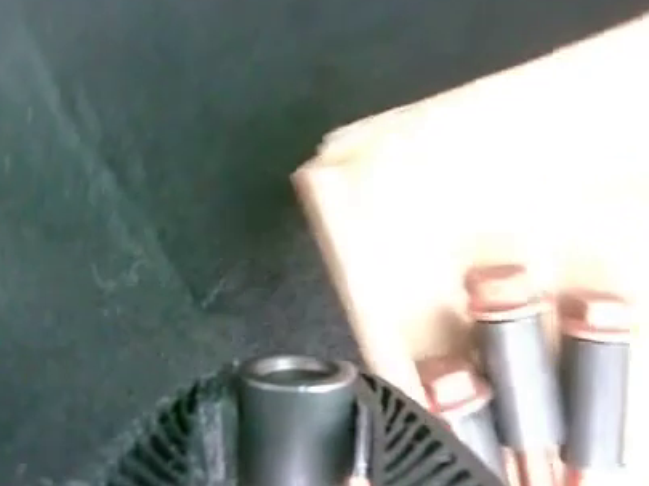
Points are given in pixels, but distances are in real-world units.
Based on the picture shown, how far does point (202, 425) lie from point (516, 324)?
10.4 cm

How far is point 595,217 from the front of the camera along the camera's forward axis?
0.643 feet

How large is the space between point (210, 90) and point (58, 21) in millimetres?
37

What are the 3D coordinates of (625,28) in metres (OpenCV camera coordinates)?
(0.078, -0.055, 0.189)

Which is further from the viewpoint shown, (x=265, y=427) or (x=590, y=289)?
(x=590, y=289)

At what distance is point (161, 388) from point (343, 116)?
84 mm

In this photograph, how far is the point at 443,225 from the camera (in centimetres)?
19.0

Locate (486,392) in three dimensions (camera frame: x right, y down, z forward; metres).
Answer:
(0.044, 0.040, 0.193)

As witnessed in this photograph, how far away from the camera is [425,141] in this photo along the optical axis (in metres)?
0.19

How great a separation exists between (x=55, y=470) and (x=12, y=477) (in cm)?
1.1

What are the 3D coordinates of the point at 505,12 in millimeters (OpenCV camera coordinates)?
(46, -58, 186)

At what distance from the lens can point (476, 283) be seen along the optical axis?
190 millimetres

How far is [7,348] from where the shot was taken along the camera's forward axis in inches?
7.06

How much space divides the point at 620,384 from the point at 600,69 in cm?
8.4

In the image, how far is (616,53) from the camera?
191 millimetres

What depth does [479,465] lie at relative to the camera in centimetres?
10.1

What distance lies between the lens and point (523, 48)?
0.19 meters

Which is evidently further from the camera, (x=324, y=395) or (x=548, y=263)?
(x=548, y=263)

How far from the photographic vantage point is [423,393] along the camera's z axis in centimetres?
18.8

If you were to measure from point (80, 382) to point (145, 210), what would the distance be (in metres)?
0.05

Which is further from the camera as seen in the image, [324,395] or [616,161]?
[616,161]
